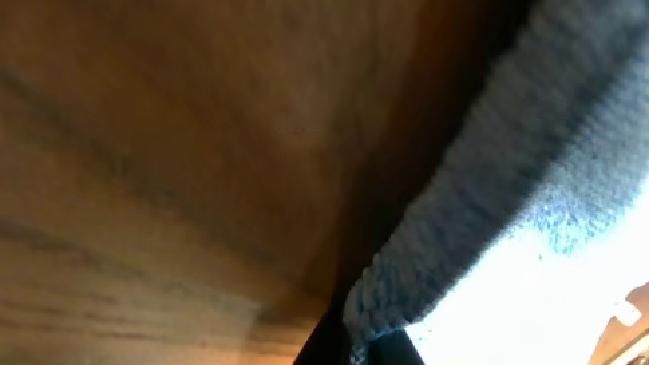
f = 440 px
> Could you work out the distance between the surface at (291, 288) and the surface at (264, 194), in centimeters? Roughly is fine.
3
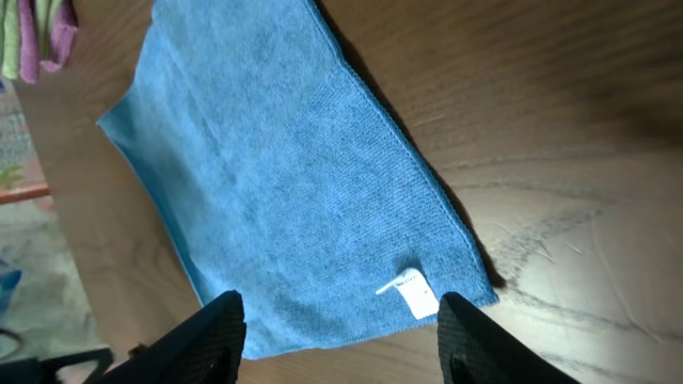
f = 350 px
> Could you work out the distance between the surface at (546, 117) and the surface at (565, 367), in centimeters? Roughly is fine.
11
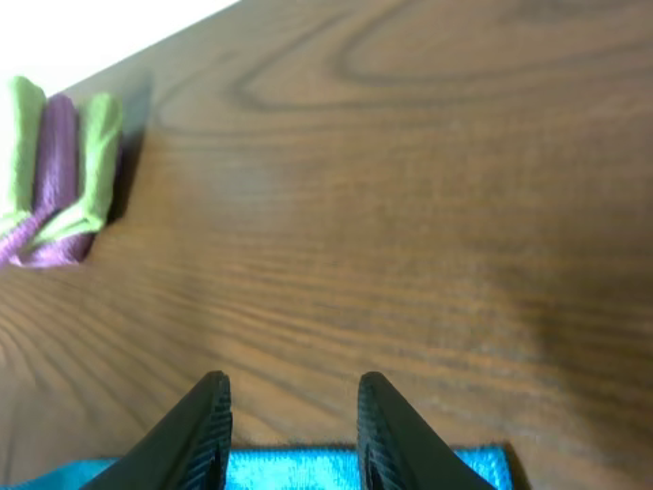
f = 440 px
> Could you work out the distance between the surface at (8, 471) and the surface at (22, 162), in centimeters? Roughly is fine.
23
